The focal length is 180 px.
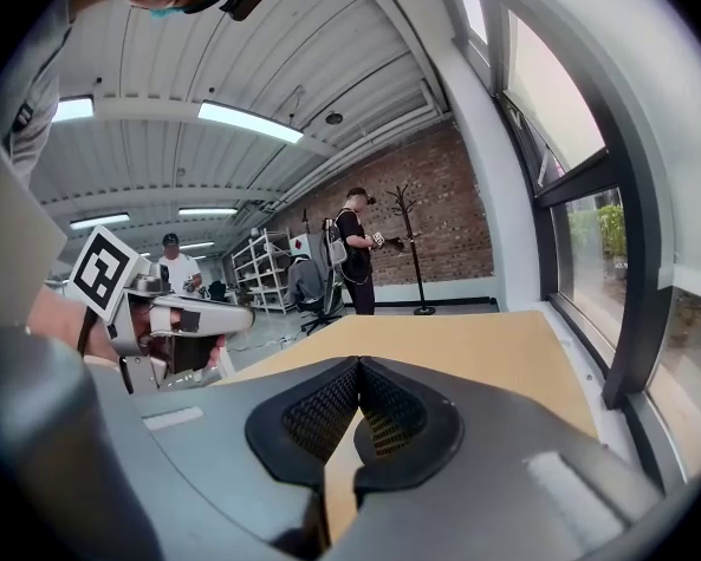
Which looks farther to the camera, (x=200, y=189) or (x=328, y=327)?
(x=200, y=189)

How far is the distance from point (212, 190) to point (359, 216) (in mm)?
3003

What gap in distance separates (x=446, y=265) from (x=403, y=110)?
2.383 meters

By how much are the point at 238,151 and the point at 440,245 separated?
132.09 inches

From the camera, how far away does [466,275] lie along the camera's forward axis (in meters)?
2.140

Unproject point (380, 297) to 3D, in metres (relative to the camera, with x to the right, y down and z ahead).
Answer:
(0.518, 0.294, 3.086)

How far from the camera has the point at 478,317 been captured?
1.234ft

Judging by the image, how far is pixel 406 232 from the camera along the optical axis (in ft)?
8.273

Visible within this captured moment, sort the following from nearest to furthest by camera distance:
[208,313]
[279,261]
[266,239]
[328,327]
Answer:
[208,313] → [328,327] → [266,239] → [279,261]

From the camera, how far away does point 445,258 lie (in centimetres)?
226.5

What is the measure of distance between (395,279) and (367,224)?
1.030 meters

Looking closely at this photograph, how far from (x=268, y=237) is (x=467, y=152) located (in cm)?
424.4

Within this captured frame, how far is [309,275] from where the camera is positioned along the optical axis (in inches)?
103.25

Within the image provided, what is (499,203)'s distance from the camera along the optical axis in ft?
2.967

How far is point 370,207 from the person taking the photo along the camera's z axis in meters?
2.772

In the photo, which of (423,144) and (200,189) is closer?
(423,144)

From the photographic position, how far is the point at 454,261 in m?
2.197

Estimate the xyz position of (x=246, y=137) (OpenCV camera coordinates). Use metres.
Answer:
(-1.497, -1.990, 1.877)

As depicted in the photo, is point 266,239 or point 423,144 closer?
point 423,144

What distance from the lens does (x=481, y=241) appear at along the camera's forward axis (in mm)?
1915

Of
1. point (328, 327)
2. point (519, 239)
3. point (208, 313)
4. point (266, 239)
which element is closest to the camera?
point (208, 313)

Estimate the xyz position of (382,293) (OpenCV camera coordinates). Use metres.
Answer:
(0.550, 0.227, 3.033)

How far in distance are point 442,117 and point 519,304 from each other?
96.02 inches
